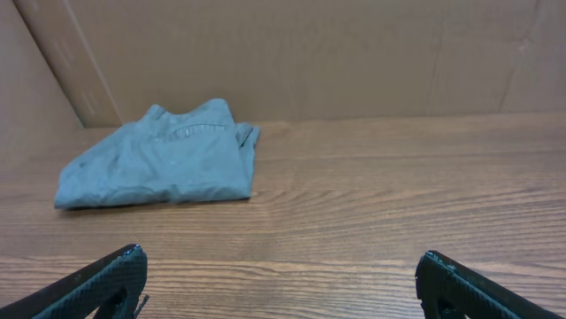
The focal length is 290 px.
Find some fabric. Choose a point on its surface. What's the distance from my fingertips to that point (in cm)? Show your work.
Where the fingertips would meet: at (280, 262), depth ≈ 9.5 cm
Fabric: at (173, 158), depth ≈ 43.9 cm
Ahead = object depth − fingertip depth = 43.9 − 9.5 = 34.4 cm
Right of the fingertips ≈ -16.8 cm
Down from the fingertips ≈ -3.7 cm
Distance = √(ahead² + right² + down²) = √(34.4² + (-16.8)² + (-3.7)²) = 38.5 cm
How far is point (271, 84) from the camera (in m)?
0.570
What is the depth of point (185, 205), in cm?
39.3
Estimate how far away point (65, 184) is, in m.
0.383
